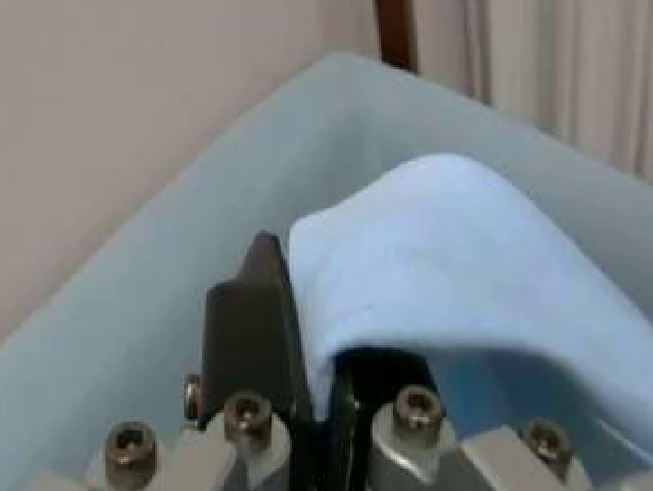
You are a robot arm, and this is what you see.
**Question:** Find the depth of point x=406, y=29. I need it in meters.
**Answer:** Roughly 0.650 meters.

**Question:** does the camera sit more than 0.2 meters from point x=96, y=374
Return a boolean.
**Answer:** True

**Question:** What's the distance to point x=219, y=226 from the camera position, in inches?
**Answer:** Roughly 20.5 inches.

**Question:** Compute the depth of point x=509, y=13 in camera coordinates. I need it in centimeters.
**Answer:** Roughly 94.3 centimeters.

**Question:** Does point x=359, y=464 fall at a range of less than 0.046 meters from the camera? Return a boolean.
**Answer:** False

